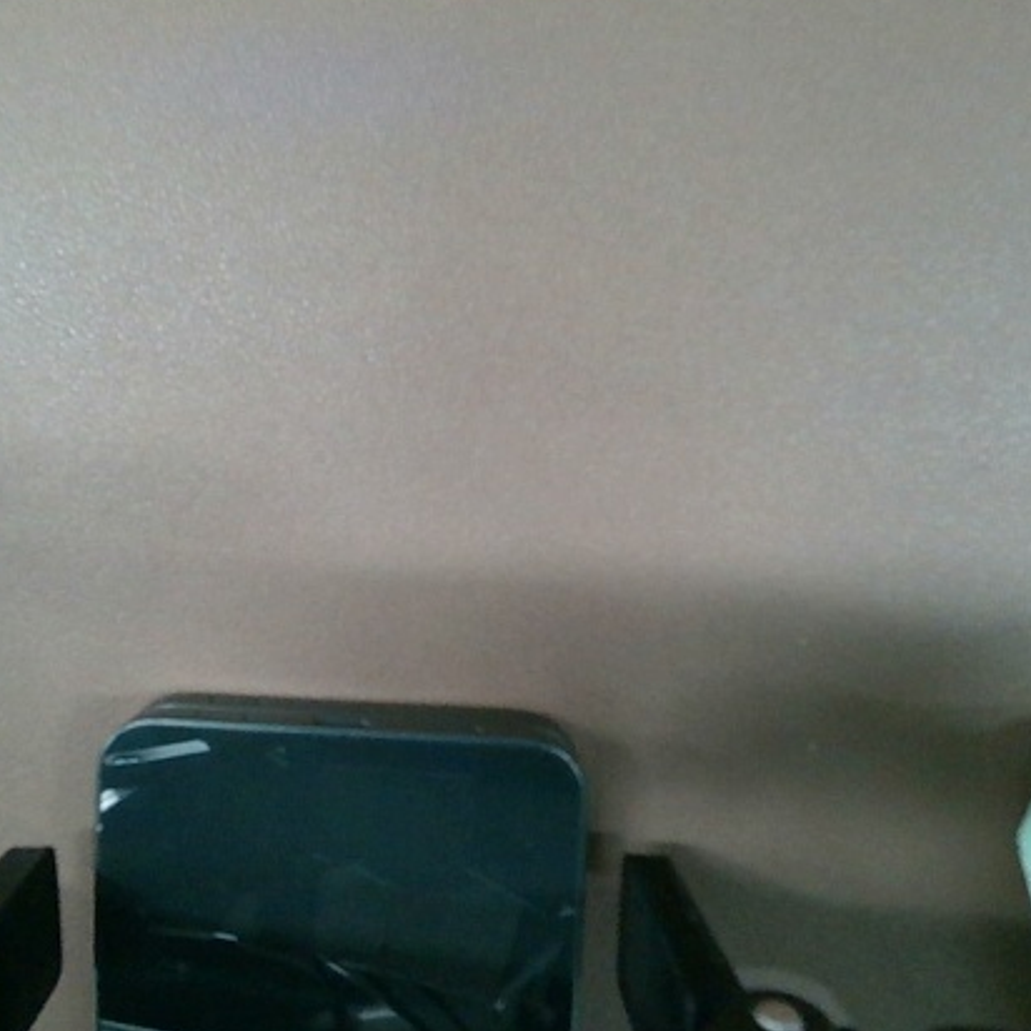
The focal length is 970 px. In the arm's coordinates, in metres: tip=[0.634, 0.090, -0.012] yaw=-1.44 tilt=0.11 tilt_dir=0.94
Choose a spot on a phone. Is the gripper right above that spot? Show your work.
Phone: pixel (336, 909)
Going straight down, the gripper lands at: (347, 879)
Offset right in the image ~ 0.002 m
Offset up in the image ~ 0.006 m, ignoring height (the point only appears below the landing spot because of the viewpoint)
Image right, in the arm's axes = (cos(yaw), sin(yaw)) = (cos(-1.44), sin(-1.44)) = (0.130, -0.991)
Image up, in the arm's axes = (-sin(yaw), cos(yaw)) = (0.991, 0.130)
Move = offset right * image right + offset up * image up = 0.002 * (0.130, -0.991) + 0.006 * (0.991, 0.130) = (0.006, -0.001) m
Target = tip + move = (0.634, 0.090) + (0.006, -0.001) = (0.640, 0.089) m
Length of the move = sqrt(0.006**2 + (-0.001)**2) = 0.006 m
Lined up (within 0.02 m)? 0.006 < 0.02, so yes
